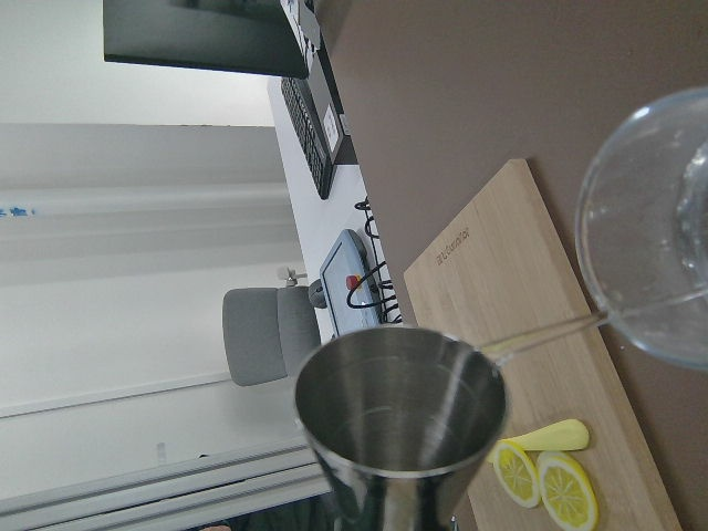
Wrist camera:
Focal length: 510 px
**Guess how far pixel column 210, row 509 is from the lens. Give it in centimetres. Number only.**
50.8

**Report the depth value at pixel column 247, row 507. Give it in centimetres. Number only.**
51.6

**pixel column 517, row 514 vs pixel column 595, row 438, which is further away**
pixel column 517, row 514

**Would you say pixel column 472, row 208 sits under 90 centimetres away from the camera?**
Yes

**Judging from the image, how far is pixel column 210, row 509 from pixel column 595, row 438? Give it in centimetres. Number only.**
36.3

